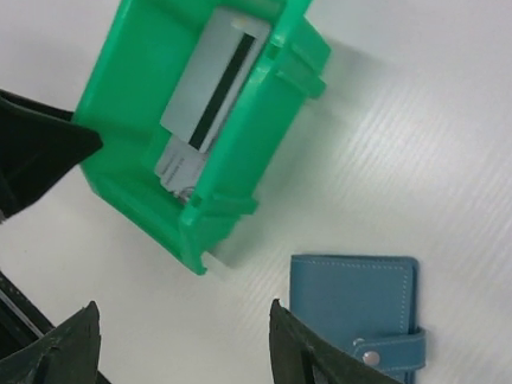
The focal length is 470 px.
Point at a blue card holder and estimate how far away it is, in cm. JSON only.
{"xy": [356, 300], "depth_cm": 28.5}
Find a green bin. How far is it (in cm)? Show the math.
Location: (166, 8)
Endpoints: (104, 43), (277, 144)
Size in pixels = sqrt((277 - 104)^2 + (144 - 43)^2) = 200 px
Real size: about 12.9 cm
Depth = focal length * real size / size in pixels = 470 * 12.9 / 200 = 30.3 cm
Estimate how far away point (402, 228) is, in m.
0.283
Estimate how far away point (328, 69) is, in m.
0.301
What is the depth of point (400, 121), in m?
0.281
